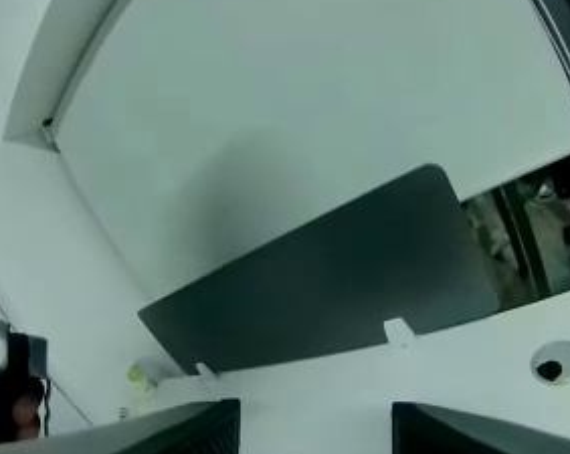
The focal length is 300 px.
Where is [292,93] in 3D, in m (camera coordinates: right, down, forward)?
(0.009, -0.228, 0.504)

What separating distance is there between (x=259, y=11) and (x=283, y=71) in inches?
4.61

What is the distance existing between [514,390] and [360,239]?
0.871ft

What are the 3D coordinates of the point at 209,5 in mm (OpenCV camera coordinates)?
(-147, -414, 506)

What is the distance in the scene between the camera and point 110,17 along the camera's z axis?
608 mm

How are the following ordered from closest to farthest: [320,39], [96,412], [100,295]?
[320,39], [96,412], [100,295]

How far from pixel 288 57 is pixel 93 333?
1.033 meters

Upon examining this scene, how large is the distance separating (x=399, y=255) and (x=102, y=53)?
0.808 metres

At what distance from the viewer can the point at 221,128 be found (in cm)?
58.6

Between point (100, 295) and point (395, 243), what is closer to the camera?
point (395, 243)

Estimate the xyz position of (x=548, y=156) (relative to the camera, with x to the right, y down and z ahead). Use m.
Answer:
(0.391, -0.116, 0.358)

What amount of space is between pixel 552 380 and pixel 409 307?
20.7 centimetres

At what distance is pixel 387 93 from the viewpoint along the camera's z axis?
1.437 feet

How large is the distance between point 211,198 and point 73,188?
600mm

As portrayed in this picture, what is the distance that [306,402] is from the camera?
0.452 metres

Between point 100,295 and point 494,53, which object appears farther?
point 100,295

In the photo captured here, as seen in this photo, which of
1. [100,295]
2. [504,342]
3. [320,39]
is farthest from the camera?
[100,295]

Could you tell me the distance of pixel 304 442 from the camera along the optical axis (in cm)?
39.7

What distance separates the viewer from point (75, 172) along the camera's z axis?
33.53 inches

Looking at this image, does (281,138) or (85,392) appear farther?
(85,392)

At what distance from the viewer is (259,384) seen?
1.878 feet

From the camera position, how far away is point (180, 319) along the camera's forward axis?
67.7cm

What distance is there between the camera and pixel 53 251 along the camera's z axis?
95.4 cm
